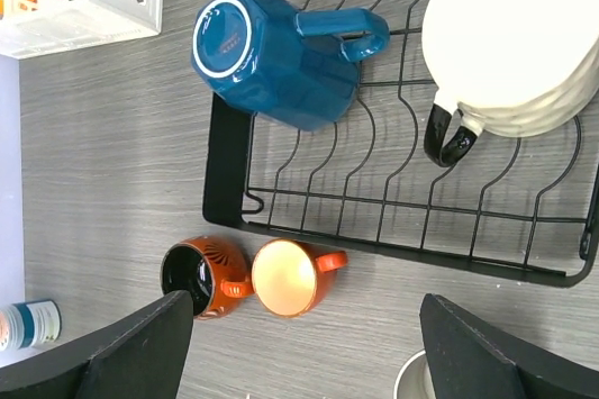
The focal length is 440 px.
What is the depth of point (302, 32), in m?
0.273
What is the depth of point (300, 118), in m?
0.327
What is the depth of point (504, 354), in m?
0.088
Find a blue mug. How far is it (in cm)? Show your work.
Position in the image: (277, 60)
Edge pixels: (276, 119), (296, 8)
Apparent size = sqrt((296 - 276)^2 + (119 - 8)^2) = 113 px
Physical size: about 7.1 cm
Depth = focal length * physical size / apparent size = 440 * 7.1 / 113 = 27.6 cm
